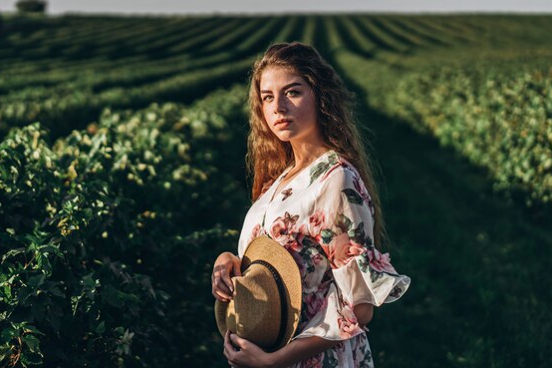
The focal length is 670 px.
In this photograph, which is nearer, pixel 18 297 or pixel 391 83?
pixel 18 297

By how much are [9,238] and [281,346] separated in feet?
5.53

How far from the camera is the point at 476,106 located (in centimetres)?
1252

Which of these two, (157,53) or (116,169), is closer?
(116,169)

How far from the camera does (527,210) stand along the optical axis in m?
9.31

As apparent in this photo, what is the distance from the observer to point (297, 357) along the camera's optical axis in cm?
228

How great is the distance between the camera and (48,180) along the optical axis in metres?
3.97

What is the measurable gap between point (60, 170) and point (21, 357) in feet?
6.16

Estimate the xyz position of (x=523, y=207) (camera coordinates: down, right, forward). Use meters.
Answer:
(0.34, 3.50, 9.42)

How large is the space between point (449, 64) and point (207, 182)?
1722 centimetres

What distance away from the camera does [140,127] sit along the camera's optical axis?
7362 millimetres

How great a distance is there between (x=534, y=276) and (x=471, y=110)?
21.2ft

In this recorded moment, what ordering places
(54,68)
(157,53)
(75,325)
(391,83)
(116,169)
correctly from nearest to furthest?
1. (75,325)
2. (116,169)
3. (391,83)
4. (54,68)
5. (157,53)

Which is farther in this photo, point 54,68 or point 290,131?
point 54,68

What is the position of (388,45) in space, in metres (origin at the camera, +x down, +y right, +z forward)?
(-11.33, 9.17, 54.49)

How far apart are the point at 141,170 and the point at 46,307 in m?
2.26

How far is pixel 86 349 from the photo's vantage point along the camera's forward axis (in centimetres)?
305

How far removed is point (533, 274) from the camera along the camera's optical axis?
6.68 meters

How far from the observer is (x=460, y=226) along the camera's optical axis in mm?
8795

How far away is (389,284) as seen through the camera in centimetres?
215

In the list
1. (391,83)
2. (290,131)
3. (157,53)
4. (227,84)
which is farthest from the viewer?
(157,53)

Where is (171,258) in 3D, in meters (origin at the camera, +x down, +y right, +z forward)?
(0.51, -0.70, 4.54)

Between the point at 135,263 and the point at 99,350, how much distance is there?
3.70 ft
